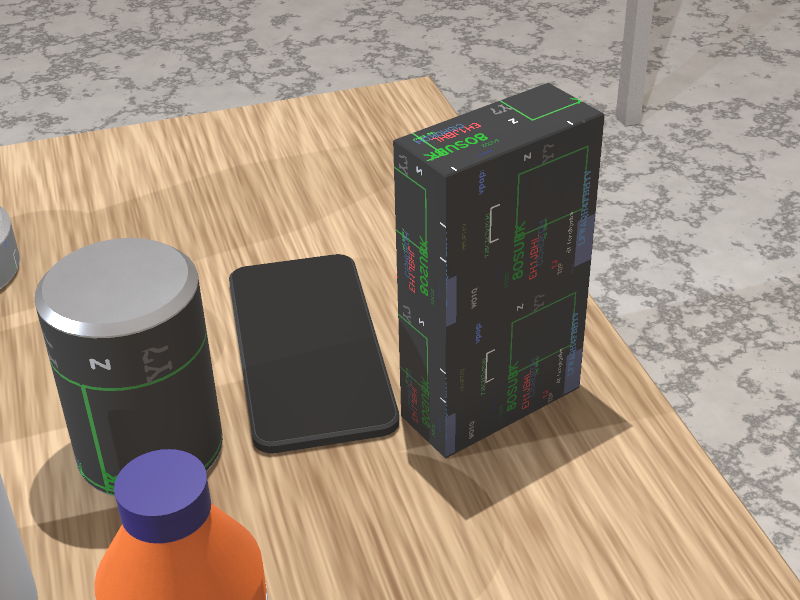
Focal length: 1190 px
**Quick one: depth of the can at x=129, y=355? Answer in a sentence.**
That's 527 millimeters.

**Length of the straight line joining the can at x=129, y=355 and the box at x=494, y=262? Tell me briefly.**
169 millimeters

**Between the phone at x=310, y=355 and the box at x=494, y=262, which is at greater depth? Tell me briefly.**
Probably the phone.

